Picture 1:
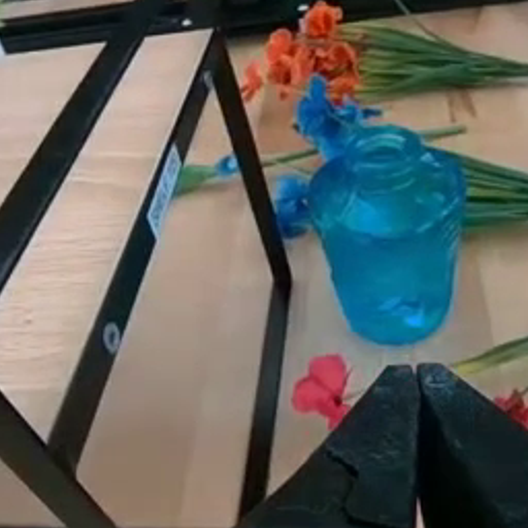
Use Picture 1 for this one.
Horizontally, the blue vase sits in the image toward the right.
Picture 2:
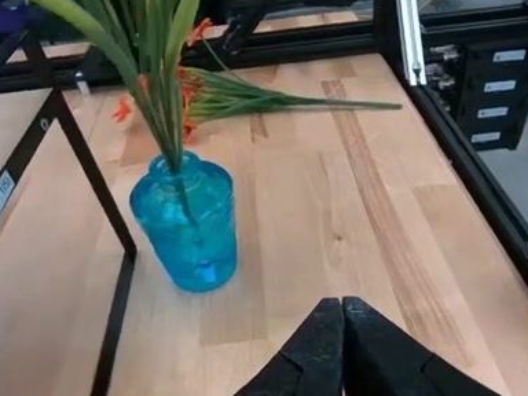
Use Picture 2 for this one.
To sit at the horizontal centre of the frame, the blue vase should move right.
